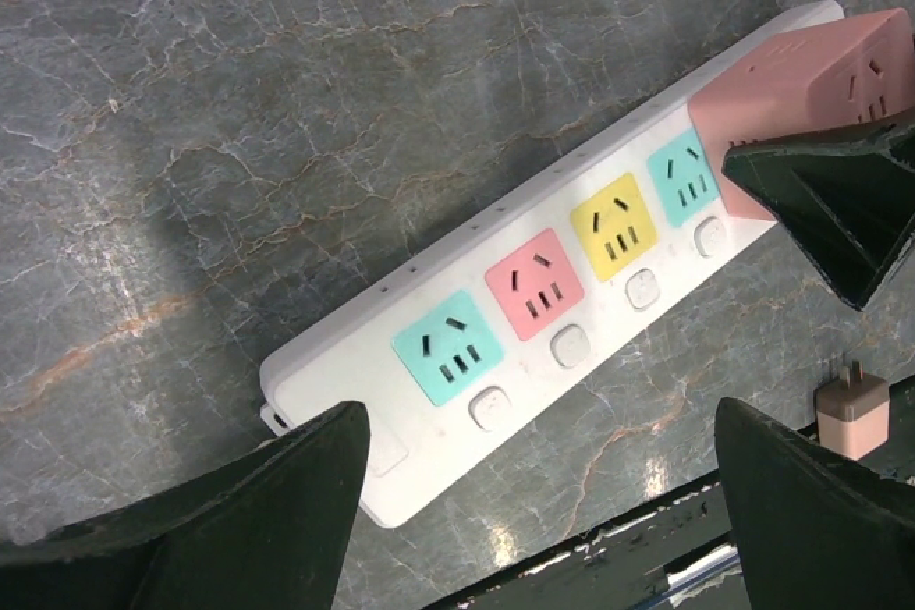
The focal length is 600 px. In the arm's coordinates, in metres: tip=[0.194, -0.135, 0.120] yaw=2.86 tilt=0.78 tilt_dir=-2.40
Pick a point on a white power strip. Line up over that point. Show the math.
White power strip: pixel (474, 334)
Going straight down, the gripper lands at: (436, 340)
Gap right in the picture ≈ 0.015 m
Gap up in the picture ≈ 0.000 m
Picture right, in the arm's axes = (cos(yaw), sin(yaw)) = (cos(2.86), sin(2.86)) = (-0.961, 0.278)
Picture up, in the arm's axes = (-sin(yaw), cos(yaw)) = (-0.278, -0.961)
Move = gap right × picture right + gap up × picture up = 0.015 × (-0.961, 0.278) + 0.000 × (-0.278, -0.961) = (-0.014, 0.004) m
Goal = tip + move = (0.194, -0.135) + (-0.014, 0.004) = (0.180, -0.131) m
Distance to move = √((-0.014)² + 0.004²) = 0.015 m
Lined up before moving (within 0.02 m)? 0.015 < 0.02, so yes
